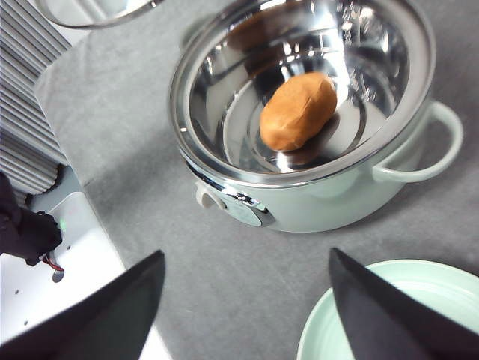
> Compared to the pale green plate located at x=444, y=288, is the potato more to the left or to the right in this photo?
left
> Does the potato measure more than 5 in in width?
no
